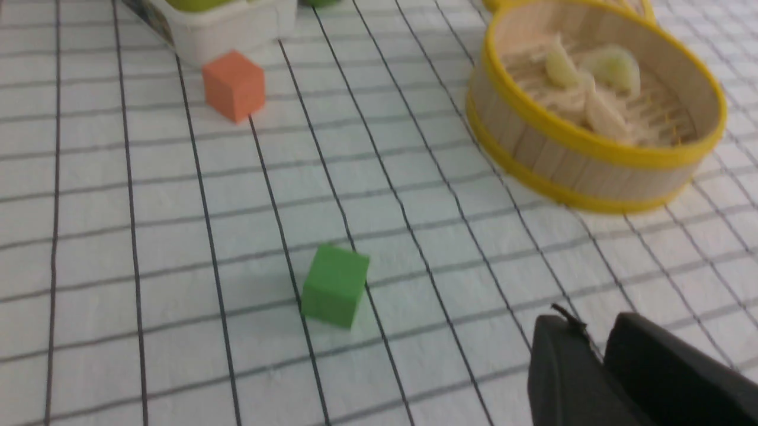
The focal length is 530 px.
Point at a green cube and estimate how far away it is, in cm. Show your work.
Pixel: (335, 281)
Edges: (323, 321), (346, 250)
Size in the image = √((346 - 323)² + (321 - 250)²) = 75 px
Real size ≈ 4.9 cm
Depth = focal length × real size / size in the image = 530 × 4.9 / 75 = 34.6 cm
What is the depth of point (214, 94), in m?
0.46
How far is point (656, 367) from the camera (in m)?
0.10
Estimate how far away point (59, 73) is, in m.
0.46
